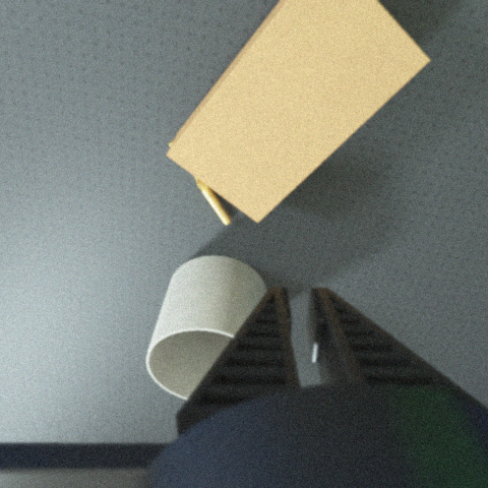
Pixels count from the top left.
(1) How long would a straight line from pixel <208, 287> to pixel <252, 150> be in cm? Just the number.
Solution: 15
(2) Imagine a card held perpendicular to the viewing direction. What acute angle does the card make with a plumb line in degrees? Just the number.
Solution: 53
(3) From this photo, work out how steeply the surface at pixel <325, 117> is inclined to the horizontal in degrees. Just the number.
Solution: 0
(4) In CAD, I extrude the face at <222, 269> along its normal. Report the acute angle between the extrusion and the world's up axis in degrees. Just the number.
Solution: 89
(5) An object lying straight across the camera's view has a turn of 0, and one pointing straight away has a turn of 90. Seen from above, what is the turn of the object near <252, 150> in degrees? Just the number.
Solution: 50
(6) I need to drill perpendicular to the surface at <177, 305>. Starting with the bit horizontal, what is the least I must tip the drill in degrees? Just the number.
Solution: 1
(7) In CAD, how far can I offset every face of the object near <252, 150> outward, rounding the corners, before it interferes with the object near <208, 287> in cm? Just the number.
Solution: 8
